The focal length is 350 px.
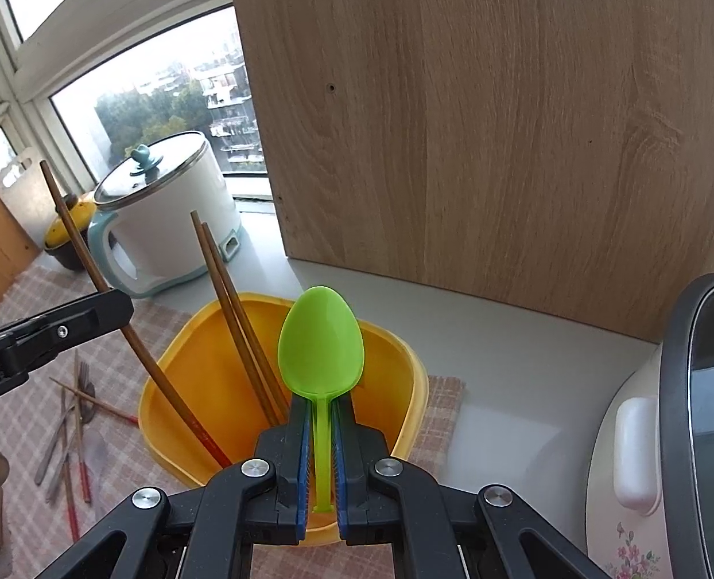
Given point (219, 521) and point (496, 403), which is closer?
point (219, 521)

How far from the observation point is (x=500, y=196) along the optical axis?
0.930 feet

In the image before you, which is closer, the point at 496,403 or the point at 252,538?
the point at 252,538

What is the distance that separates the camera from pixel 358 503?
69 mm

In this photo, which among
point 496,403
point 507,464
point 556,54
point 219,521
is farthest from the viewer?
point 496,403

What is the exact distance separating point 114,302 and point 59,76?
0.647 meters

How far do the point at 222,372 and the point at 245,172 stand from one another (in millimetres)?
423

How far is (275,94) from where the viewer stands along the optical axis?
296mm

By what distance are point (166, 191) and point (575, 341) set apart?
464 millimetres

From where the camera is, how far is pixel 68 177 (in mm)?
622

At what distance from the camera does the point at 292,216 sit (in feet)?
1.280

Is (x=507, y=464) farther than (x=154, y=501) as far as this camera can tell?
Yes

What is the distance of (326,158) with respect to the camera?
0.325 metres

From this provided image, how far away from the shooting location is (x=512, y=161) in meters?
0.259

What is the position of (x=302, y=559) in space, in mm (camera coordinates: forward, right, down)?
(210, -36, 206)

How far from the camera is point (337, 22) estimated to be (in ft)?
0.757

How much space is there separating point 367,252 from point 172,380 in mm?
250

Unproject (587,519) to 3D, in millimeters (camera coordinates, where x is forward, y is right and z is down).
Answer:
(175, 175, 161)

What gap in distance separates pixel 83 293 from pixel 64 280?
0.327 ft

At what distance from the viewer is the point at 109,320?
131mm

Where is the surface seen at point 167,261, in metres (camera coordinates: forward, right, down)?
(0.391, -0.233, -0.038)

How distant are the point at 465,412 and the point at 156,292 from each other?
0.399 m

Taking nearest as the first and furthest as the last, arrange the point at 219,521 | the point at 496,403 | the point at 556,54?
1. the point at 219,521
2. the point at 556,54
3. the point at 496,403
